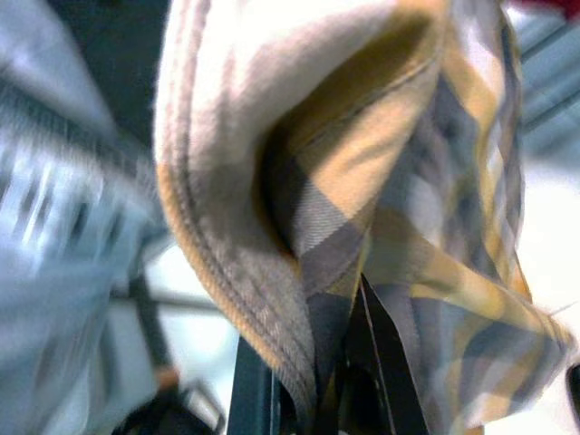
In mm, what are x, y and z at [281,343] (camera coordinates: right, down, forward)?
(-2, 22, 63)

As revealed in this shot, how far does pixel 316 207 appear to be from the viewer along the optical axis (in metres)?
0.065

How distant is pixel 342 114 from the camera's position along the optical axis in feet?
0.213

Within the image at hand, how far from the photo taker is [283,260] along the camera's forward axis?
6.5 centimetres

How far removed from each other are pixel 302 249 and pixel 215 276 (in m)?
0.017

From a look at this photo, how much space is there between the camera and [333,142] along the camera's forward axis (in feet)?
0.211

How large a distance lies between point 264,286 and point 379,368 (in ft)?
0.082

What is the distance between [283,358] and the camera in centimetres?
6.3

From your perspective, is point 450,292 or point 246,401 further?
point 450,292

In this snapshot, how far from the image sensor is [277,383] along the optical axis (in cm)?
6.4

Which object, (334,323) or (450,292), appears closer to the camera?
(334,323)

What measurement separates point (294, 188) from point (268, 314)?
22 mm

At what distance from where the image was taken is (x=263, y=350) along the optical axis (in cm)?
6.1

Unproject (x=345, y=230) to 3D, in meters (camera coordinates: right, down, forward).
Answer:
(0.009, 0.002, 0.066)

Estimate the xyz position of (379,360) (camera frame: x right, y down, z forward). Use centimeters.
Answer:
(1.5, 2.5, 6.5)

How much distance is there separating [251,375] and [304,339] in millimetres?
11

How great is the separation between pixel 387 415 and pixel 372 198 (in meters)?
0.037

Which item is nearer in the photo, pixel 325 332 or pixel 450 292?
pixel 325 332

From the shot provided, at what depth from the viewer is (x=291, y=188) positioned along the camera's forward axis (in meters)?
0.065

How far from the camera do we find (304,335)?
0.065 meters

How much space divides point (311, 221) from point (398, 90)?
0.090 feet
